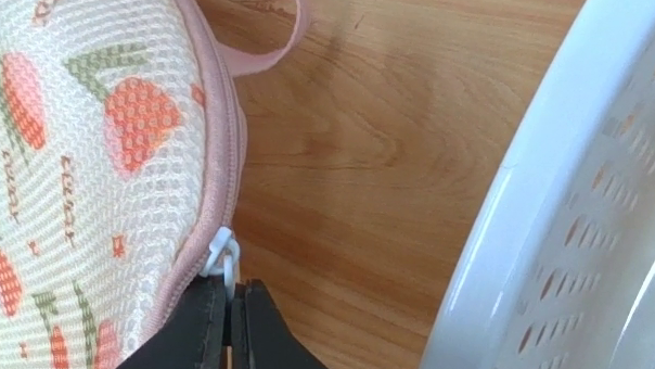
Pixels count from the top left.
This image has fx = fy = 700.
Of the spot at pixel column 217, row 315 and the spot at pixel column 477, row 61, the lower depth value goes to the spot at pixel column 217, row 315.
Of the spot at pixel column 171, row 175 and the spot at pixel column 388, row 226, the lower depth value goes to the spot at pixel column 171, row 175.
Of the spot at pixel column 623, row 255 and the spot at pixel column 248, row 166, the lower depth value goes to the spot at pixel column 623, row 255.
